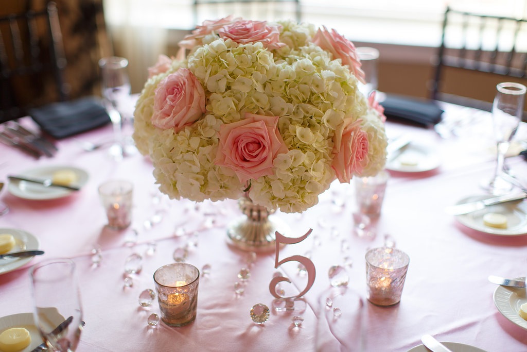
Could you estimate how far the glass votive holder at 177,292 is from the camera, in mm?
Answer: 1070 millimetres
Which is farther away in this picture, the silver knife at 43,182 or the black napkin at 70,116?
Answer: the black napkin
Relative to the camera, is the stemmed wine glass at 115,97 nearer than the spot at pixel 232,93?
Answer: nope
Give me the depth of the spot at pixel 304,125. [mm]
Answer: 1097 millimetres
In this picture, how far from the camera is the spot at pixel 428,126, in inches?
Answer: 64.3 inches
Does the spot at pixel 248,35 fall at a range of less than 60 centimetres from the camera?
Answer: nope
